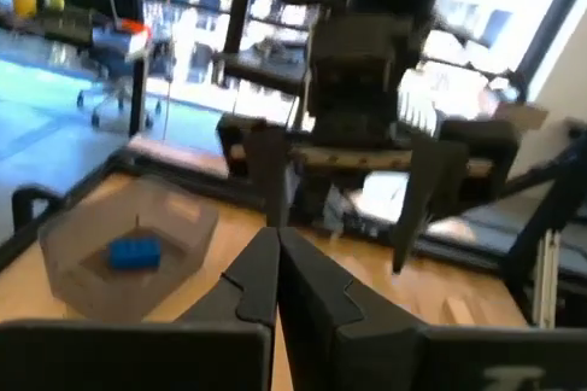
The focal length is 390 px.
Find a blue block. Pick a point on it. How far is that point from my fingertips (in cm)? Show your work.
Where the fingertips would meet: pixel (277, 245), depth ~ 11.0 cm
Blue block: pixel (134, 252), depth ~ 52.9 cm
Forward = object depth - fingertip depth = 52.9 - 11.0 = 41.9 cm
Right of the fingertips ~ -15.5 cm
Down from the fingertips ~ 8.3 cm
Distance = sqrt(forward**2 + right**2 + down**2) = sqrt(41.9**2 + (-15.5)**2 + 8.3**2) = 45.4 cm
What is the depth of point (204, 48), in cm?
350.5
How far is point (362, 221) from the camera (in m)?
0.726
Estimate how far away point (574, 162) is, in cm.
58.3
